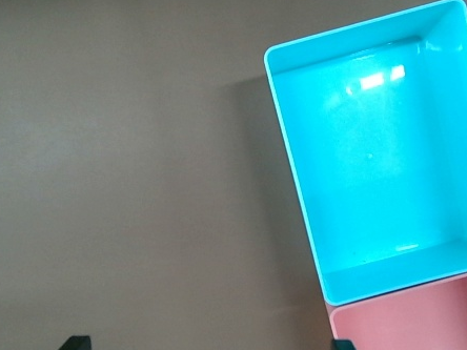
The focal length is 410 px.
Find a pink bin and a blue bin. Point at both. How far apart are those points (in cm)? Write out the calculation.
Pink bin: pixel (452, 341), depth ≈ 60.0 cm
Blue bin: pixel (380, 101), depth ≈ 57.3 cm
Difference in the image plane ≈ 36.9 cm
Depth difference = 60.0 − 57.3 = 2.7 cm
Straight-line distance = √(difference in the image plane² + depth difference²) = √(36.9² + 2.7²) = 37.0 cm
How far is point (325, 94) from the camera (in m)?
0.573
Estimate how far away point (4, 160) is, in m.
0.588
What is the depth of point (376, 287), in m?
0.506
